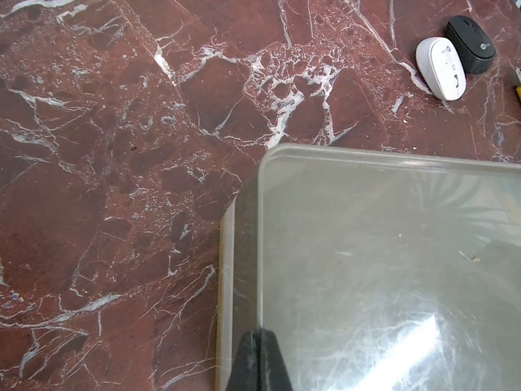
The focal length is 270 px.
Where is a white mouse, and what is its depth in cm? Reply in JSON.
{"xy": [437, 57], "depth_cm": 39.3}
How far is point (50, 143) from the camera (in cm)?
28.8
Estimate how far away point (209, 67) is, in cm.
34.3
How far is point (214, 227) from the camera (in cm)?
31.0
